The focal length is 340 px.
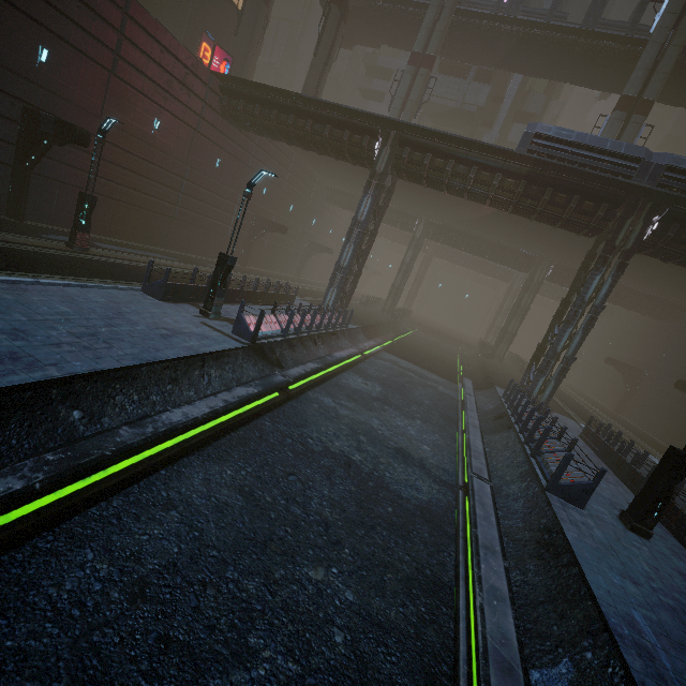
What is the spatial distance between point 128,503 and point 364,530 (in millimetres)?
4398

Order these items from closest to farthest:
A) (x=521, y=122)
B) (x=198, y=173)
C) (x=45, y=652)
1. (x=45, y=652)
2. (x=198, y=173)
3. (x=521, y=122)

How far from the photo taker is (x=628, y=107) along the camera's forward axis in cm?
2478

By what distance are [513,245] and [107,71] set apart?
1423 inches

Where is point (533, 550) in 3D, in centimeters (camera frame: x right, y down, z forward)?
(436, 475, 785)

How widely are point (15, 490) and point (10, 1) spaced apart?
65.5 feet

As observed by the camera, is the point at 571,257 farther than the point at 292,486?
Yes

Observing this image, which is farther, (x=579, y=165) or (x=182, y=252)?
(x=182, y=252)

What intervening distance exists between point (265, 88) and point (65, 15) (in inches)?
393

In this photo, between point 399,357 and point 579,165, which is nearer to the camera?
point 579,165

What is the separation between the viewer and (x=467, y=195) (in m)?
20.5

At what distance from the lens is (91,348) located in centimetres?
758

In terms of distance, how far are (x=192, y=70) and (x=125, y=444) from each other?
2471 cm

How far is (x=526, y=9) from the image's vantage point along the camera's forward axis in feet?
92.0

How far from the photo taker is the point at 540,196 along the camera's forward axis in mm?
18141

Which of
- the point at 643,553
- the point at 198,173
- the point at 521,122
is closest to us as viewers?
the point at 643,553

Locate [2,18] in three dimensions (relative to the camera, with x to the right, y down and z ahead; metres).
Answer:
(-13.54, -12.90, 13.65)

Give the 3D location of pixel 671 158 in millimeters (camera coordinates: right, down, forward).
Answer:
(15400, -8667, 16078)

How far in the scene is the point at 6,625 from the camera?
144 inches

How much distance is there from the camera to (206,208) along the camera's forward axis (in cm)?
2667

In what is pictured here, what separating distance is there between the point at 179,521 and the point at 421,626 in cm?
426

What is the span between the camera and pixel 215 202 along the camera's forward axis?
1073 inches

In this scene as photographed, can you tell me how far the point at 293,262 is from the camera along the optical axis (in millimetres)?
42969
